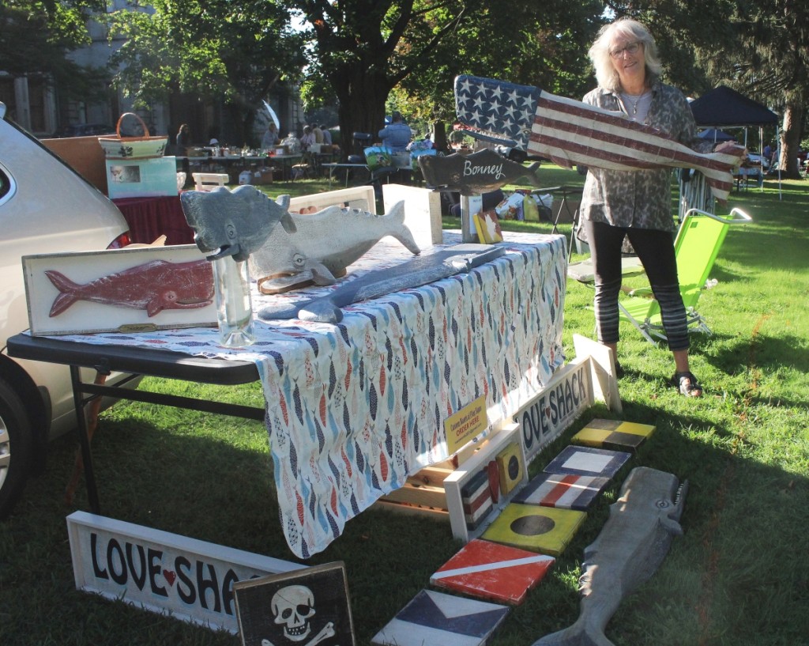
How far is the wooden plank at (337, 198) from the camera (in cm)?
365.6
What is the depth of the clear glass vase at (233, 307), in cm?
216.2
